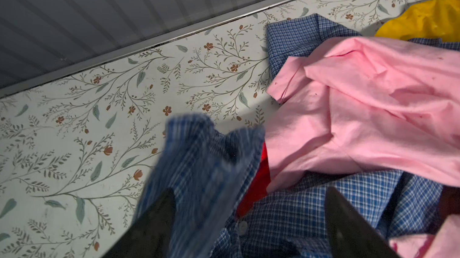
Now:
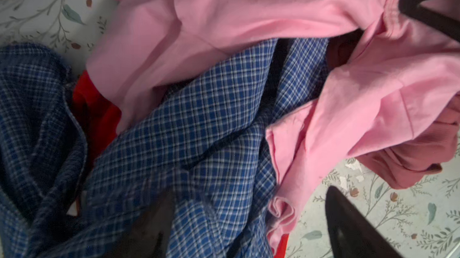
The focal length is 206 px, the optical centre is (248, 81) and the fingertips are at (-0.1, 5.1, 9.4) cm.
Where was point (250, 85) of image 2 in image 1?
[376, 197]
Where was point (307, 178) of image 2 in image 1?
out of view
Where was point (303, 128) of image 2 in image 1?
[418, 256]
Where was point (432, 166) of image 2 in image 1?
out of view
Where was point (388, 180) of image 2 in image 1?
out of view
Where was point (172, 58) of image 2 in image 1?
[320, 155]
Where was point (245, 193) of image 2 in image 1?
out of view
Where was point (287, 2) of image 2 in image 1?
[416, 149]
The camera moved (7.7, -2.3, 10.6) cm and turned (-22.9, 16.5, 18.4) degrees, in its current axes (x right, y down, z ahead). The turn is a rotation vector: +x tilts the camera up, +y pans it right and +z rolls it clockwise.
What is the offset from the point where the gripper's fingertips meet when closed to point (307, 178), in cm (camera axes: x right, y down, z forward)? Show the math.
Same point in image 1: out of view, so can't triangulate
Estimated depth ≈ 17.2 cm
Right of the camera ≈ 4.9 cm
Down from the camera ≈ 7.6 cm
Offset = (right, down, depth) − fingertips = (4.9, 7.6, 17.2) − (-0.1, 5.1, 9.4) = (5.0, 2.5, 7.8) cm
Between the fingers? no
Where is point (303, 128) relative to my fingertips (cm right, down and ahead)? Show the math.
Same point in image 1: (418, 256)
Lens distortion: small
With the camera's turn undone = (418, 256) rotated by (22.9, -16.5, -18.4) degrees = (339, 97)
Shift in x = 339 − 303 = 36 px
Pixels from centre = 339 − 248 = 91 px
Depth = (focal length × move right − pixels from centre × move ahead) / shift = (206 × 7.7 − 91 × 10.6) / 36 = (1586.2 − 964.6) / 36 = 621.6 / 36 = 17.3 cm
Right of the camera ≈ 4.6 cm
Down from the camera ≈ 3.8 cm
Offset = (right, down, depth) − fingertips = (4.6, 3.8, 17.3) − (-0.1, 5.1, 9.4) = (4.7, -1.3, 7.9) cm
Between the fingers? no
